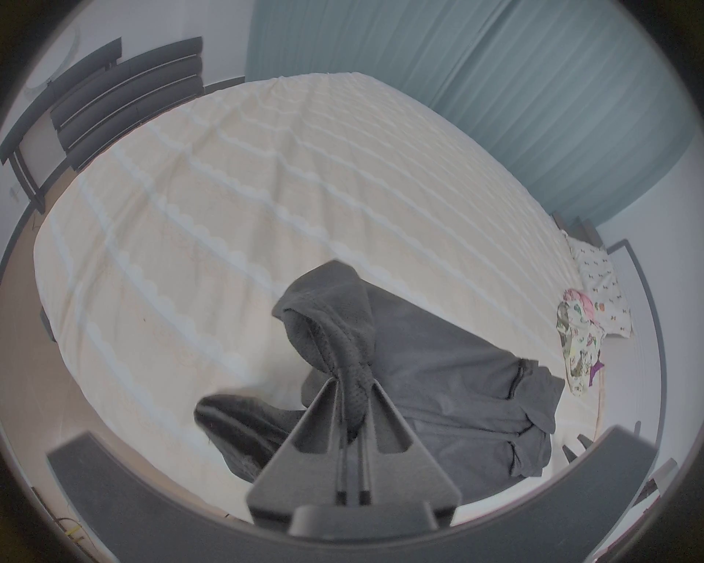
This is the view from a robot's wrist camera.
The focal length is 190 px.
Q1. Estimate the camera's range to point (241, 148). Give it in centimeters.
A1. 21.9 centimeters

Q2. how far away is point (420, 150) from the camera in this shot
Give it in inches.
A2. 15.8 inches

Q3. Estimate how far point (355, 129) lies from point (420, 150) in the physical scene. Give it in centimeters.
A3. 17.3 centimeters

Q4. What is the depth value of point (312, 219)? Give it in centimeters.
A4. 21.3 centimeters

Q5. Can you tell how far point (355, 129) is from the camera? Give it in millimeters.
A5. 344 millimeters

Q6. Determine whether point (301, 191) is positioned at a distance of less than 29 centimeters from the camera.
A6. Yes

